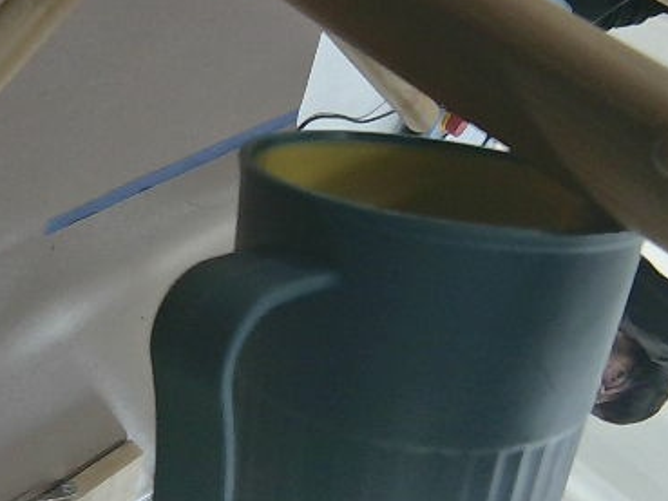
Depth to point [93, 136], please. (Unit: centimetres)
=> 39.4 cm
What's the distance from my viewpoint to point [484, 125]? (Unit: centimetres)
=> 15.6 cm
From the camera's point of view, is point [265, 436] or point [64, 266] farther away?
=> point [64, 266]
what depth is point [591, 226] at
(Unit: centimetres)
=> 15.6 cm
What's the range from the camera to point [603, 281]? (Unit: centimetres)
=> 14.7 cm
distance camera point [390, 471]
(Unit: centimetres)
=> 15.0 cm
